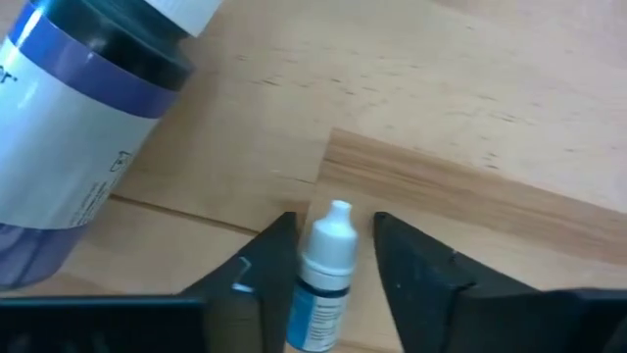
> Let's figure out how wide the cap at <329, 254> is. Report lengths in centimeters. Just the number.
1.6
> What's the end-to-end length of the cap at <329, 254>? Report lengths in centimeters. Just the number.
2.8
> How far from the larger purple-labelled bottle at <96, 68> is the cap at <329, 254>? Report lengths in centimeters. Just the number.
7.5
